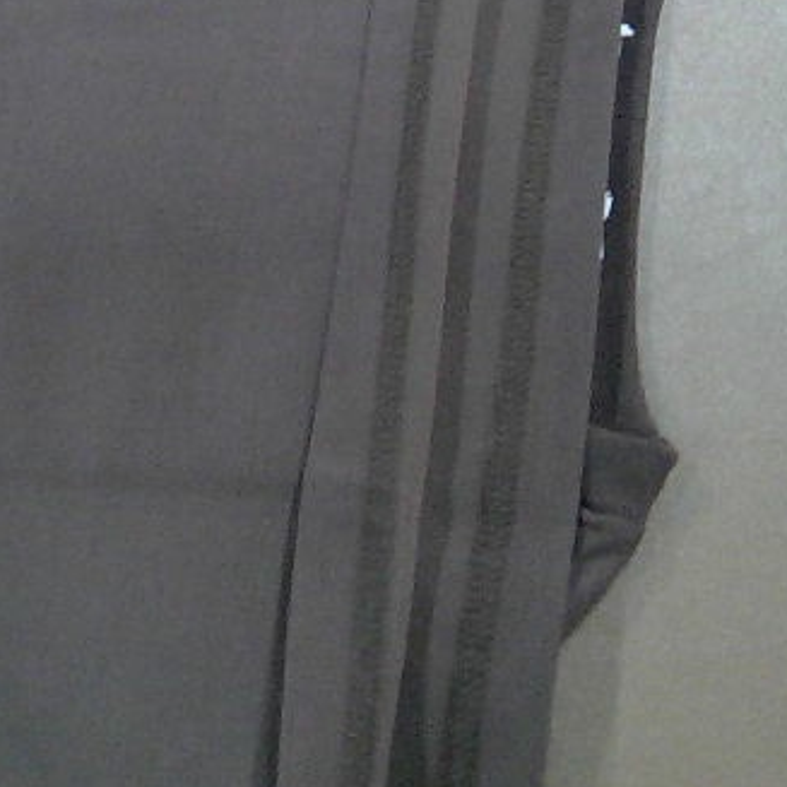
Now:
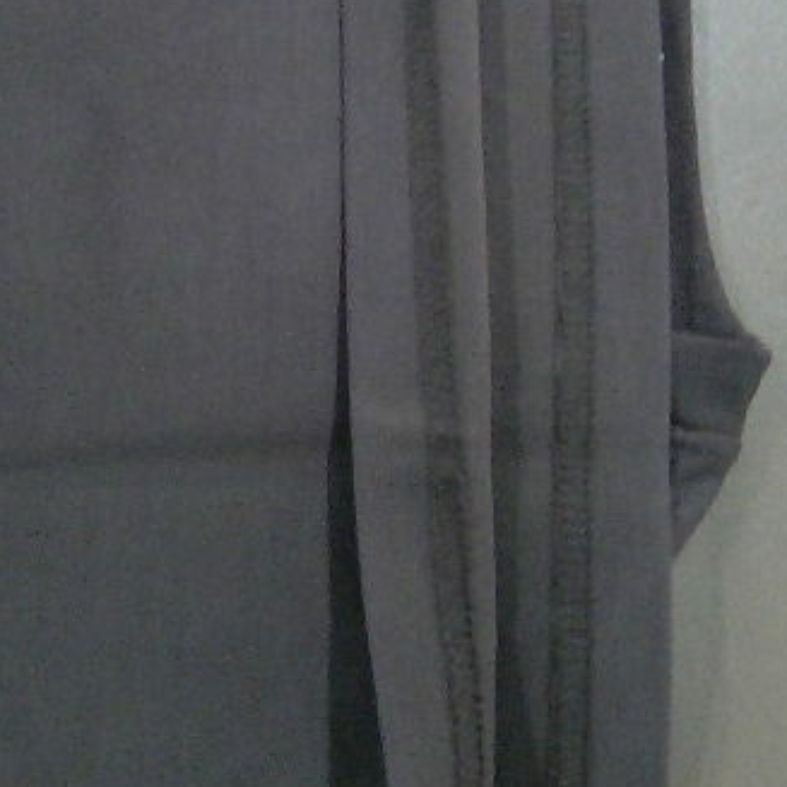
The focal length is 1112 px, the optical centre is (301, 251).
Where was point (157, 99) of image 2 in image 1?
[198, 204]
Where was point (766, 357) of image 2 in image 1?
[673, 457]
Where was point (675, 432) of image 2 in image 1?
[583, 512]
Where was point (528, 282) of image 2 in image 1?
[472, 374]
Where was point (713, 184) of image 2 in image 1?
[644, 308]
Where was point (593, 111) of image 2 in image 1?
[545, 240]
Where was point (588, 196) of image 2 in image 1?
[533, 308]
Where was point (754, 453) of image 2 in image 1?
[653, 540]
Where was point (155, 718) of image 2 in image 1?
[118, 690]
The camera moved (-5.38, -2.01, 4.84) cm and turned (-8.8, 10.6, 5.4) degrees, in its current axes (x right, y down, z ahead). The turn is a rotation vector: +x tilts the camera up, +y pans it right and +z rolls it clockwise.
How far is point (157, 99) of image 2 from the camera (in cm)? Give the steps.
Same point in image 1: (198, 204)
Lens distortion: small
Corrected for the turn = (198, 204) rotated by (8.8, -10.6, -5.4) degrees = (-32, 46)
Parallax in x = -32 - 157 = -189 px
Pixels from centre = -32 - 301 = -333 px
Depth = (focal length * move right - pixels from centre * move ahead) / parallax = (1112 * (-5.38) - (-333) * 4.84) / (-189) = (-5982.56 - (-1611.72)) / (-189) = -4370.84 / (-189) = 23.1 cm
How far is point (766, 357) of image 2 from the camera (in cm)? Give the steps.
Same point in image 1: (673, 457)
Lens distortion: small
Corrected for the turn = (673, 457) rotated by (8.8, -10.6, -5.4) degrees = (460, 254)
Parallax in x = 460 - 766 = -306 px
Pixels from centre = 460 - 301 = 159 px
Depth = (focal length * move right - pixels from centre * move ahead) / parallax = (1112 * (-5.38) - 159 * 4.84) / (-306) = (-5982.56 - 769.56) / (-306) = -6752.12 / (-306) = 22.1 cm
